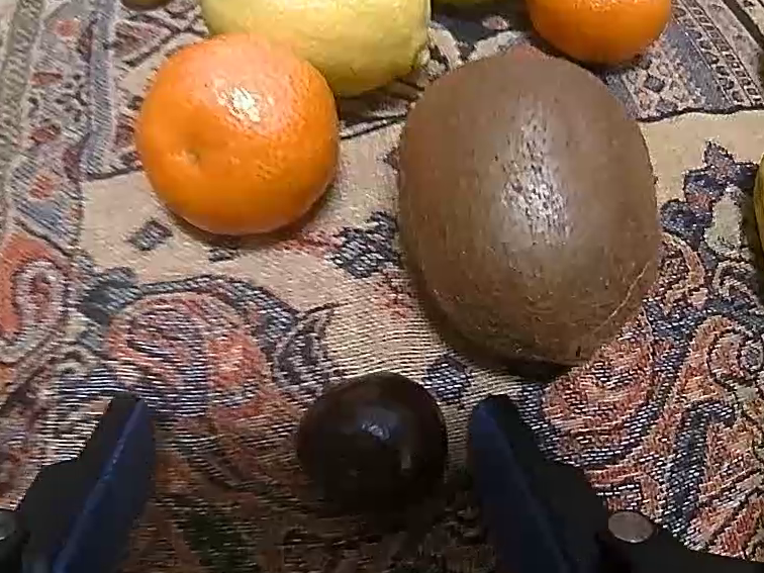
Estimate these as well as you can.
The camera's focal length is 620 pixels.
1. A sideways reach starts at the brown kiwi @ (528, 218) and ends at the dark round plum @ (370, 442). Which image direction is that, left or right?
Left.
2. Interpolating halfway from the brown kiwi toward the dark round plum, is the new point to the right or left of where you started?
Left.
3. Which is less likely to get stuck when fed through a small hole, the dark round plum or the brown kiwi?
The dark round plum.
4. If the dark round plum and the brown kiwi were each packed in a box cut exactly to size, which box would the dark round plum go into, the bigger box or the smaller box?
The smaller box.
